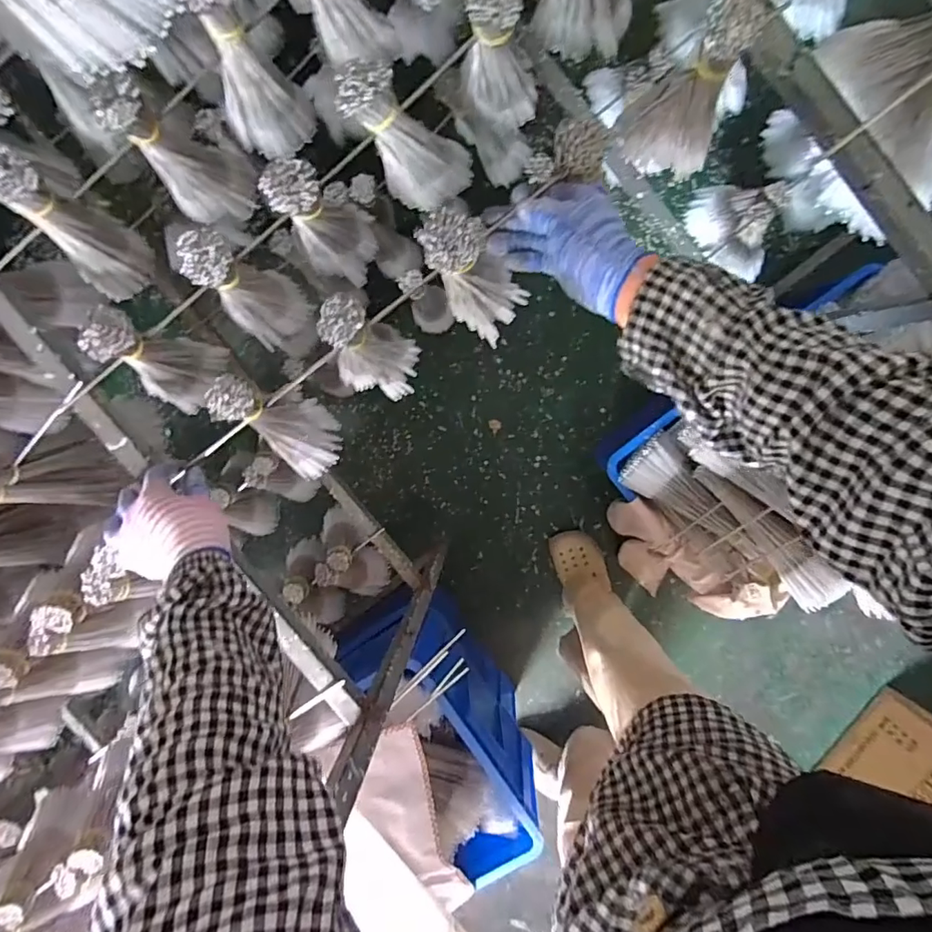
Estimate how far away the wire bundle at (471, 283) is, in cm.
53.1
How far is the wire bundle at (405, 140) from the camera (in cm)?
53.4
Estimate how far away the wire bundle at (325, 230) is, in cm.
56.0
